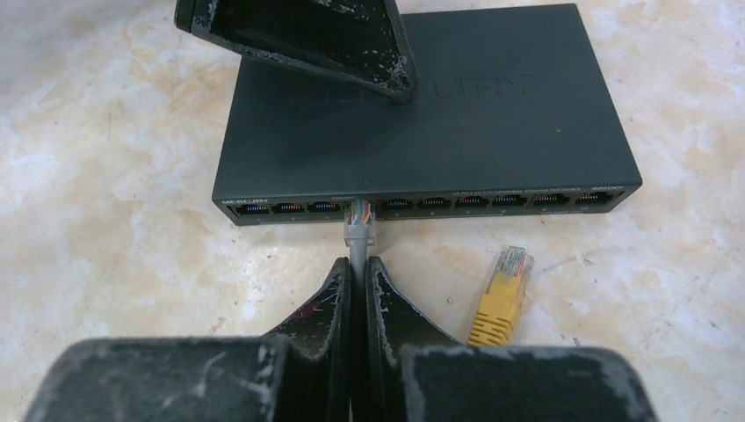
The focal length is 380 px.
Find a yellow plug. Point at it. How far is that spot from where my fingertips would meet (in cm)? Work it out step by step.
Where the fingertips would meet: at (362, 266), depth: about 14.9 cm
Yellow plug: at (500, 305), depth: about 13.1 cm
Ahead = object depth - fingertip depth = 13.1 - 14.9 = -1.8 cm
Right of the fingertips: about 4.8 cm
Down from the fingertips: about 1.1 cm
Distance = sqrt(ahead^2 + right^2 + down^2) = sqrt((-1.8)^2 + 4.8^2 + 1.1^2) = 5.2 cm
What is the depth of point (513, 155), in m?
0.141
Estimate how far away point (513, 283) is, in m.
0.135
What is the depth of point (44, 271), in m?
0.163
